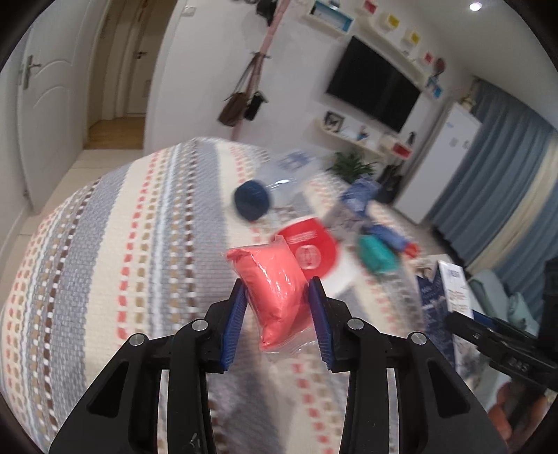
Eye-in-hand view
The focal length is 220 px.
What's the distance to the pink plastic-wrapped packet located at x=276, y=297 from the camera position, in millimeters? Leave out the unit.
101

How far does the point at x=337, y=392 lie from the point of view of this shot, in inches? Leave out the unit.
5

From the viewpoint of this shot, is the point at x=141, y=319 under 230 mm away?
yes

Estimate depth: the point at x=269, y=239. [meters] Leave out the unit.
0.22

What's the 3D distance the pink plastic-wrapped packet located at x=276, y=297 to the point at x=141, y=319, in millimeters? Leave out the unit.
100

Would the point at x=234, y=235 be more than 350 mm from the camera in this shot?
no

